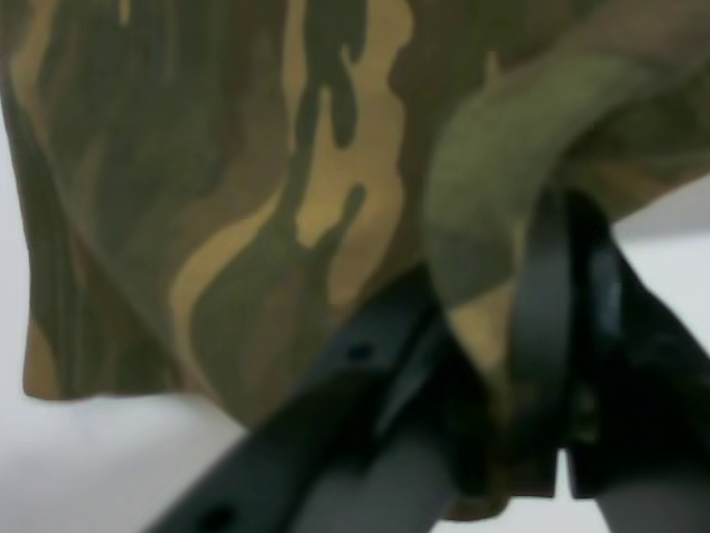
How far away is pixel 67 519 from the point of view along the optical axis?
28.1 centimetres

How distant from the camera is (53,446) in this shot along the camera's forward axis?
11.01 inches

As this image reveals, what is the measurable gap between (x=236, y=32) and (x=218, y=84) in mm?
13

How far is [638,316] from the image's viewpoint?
0.283ft

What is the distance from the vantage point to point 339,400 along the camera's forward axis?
0.080 metres

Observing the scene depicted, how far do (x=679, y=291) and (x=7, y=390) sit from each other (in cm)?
24.0

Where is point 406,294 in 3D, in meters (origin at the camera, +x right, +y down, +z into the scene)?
(0.008, 0.004, 0.100)

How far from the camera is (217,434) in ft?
0.742

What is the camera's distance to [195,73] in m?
0.192

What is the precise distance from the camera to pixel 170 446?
0.244 m

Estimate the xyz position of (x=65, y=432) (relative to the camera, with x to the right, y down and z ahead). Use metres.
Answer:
(-0.096, 0.058, 0.275)

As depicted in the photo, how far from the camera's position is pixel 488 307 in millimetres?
92

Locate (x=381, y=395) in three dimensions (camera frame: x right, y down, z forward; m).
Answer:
(0.003, 0.014, 0.081)

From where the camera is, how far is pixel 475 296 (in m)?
0.092
